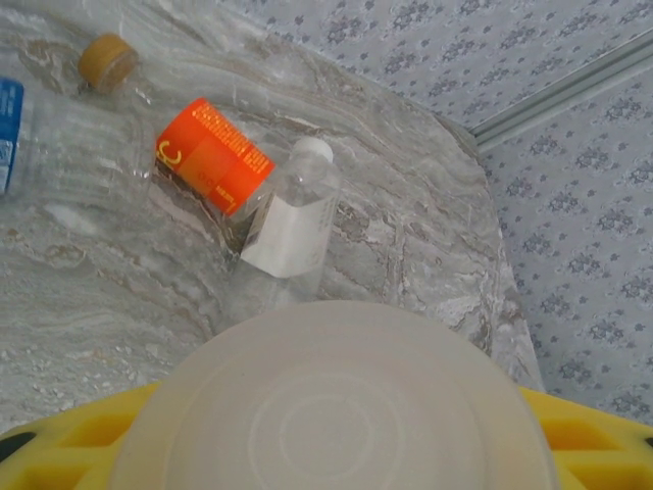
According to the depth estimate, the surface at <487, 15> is 0.53 m from the camera.
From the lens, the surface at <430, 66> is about 0.61 m away.
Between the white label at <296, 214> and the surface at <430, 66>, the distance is 0.41 m.
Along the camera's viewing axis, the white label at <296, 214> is 0.34 m out.
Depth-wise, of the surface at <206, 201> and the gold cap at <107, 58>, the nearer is the gold cap at <107, 58>.
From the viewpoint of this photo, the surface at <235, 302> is 0.33 m away.
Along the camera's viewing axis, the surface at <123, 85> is 0.32 m out.
